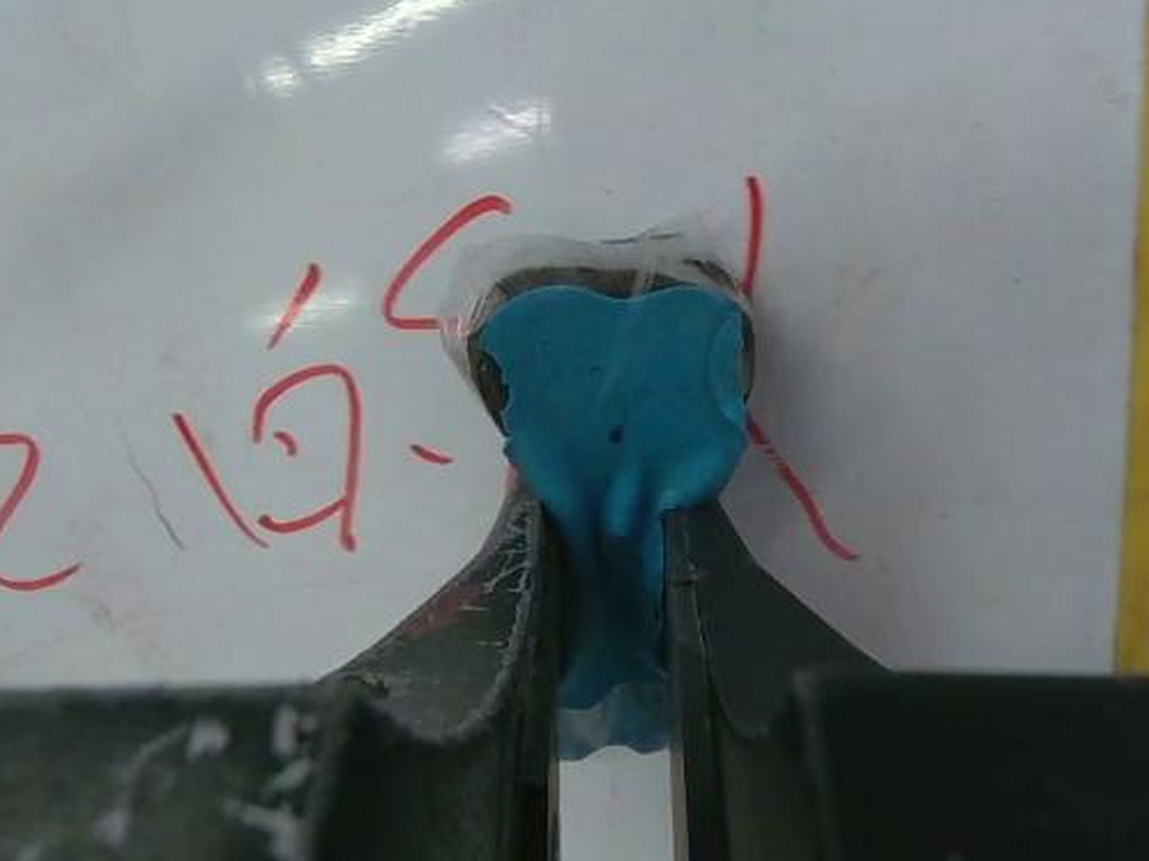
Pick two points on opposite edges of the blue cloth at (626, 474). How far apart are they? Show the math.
Real size ≈ 5.9 cm
Endpoints: (608, 297), (655, 748)
Size in pixels = √((655 − 608)² + (748 − 297)²) = 453 px
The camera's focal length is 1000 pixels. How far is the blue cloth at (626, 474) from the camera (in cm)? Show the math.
Distance = focal length × real size ÷ size in pixels = 1000 × 5.9 ÷ 453 = 13.0 cm
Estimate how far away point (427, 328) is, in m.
0.146
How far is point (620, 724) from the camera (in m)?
0.127
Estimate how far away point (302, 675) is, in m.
0.176
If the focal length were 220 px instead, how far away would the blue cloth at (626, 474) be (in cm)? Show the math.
Distance = focal length × real size ÷ size in pixels = 220 × 5.9 ÷ 453 = 2.9 cm
